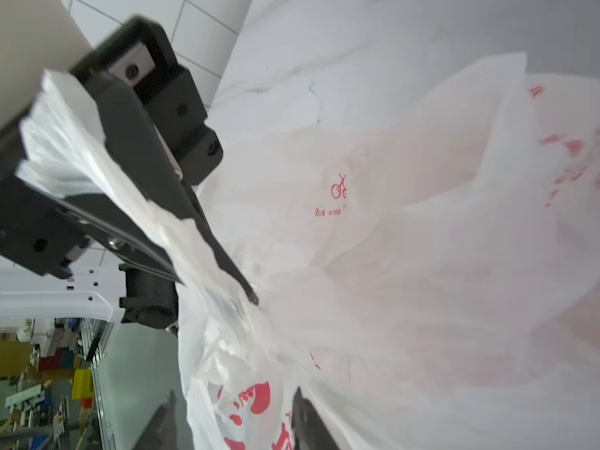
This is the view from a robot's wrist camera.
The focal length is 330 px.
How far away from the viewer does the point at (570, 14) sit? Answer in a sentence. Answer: Seen from the camera, the point at (570, 14) lies at a depth of 278 mm.
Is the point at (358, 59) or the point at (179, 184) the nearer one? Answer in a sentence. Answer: Looking at the point at (358, 59) and the point at (179, 184), the camera sits closer to the point at (179, 184).
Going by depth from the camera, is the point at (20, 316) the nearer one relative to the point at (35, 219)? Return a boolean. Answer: False
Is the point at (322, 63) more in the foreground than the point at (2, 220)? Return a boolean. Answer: False
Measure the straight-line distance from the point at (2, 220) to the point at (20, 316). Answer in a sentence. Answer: In the real scene, the point at (2, 220) and the point at (20, 316) are separated by 329 mm, point to point.
